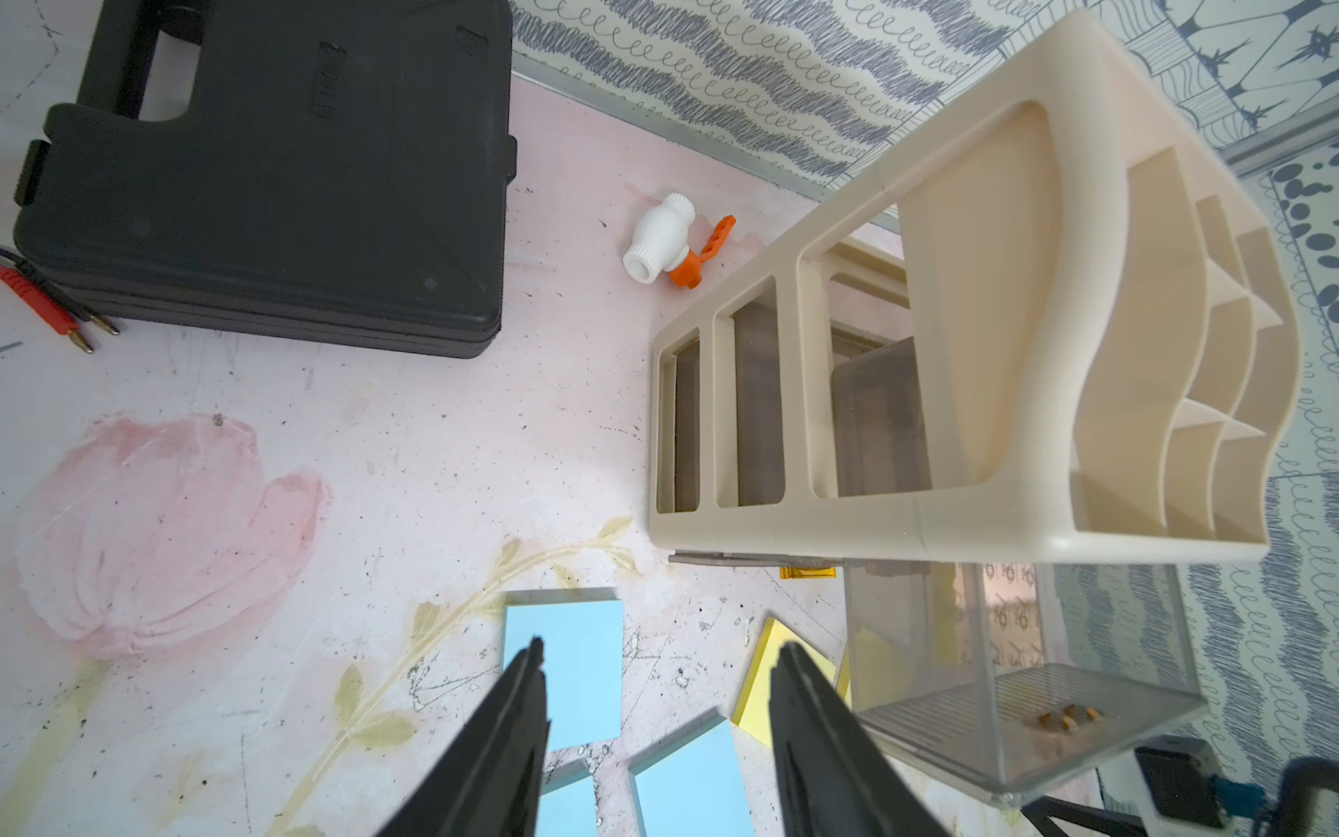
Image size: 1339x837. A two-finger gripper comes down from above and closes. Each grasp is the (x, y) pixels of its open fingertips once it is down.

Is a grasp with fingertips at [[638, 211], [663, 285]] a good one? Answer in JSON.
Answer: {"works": true}

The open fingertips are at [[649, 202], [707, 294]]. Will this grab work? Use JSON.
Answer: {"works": true}

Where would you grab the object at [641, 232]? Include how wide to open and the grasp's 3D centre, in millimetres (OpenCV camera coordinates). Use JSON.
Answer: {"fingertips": [[653, 202], [697, 299]], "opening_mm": 87, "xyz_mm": [13, -127, 408]}

